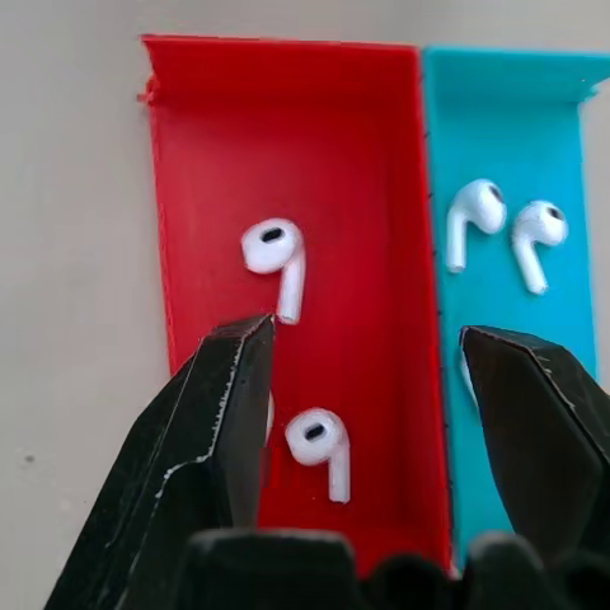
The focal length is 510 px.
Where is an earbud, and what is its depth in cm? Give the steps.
Location: (477, 203)
Opposite edges: (447, 245), (498, 190)
Apparent size = sqrt((498 - 447)^2 + (245 - 190)^2) = 75 px
Physical size ≈ 2.4 cm
Distance from the camera = focal length * physical size / apparent size = 510 * 2.4 / 75 = 16.3 cm
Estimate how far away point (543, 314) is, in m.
0.18
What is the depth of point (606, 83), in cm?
18.4
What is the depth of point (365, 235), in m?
0.16
